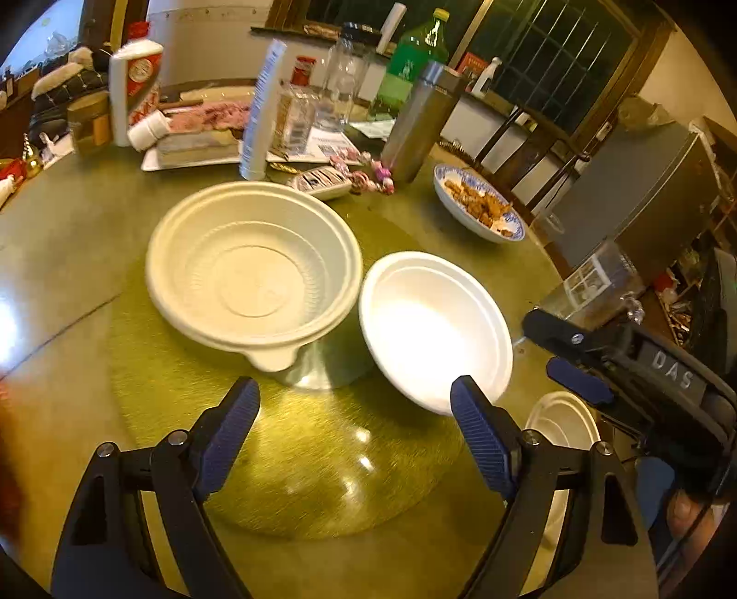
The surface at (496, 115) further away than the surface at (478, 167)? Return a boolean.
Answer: true
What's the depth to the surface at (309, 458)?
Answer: 17 centimeters
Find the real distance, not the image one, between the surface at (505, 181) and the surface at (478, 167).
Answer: 57 centimeters
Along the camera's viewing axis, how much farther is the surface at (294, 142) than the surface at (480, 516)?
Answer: 14 centimeters
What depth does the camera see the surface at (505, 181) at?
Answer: 106 centimeters
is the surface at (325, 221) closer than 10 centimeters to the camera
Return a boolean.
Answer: false
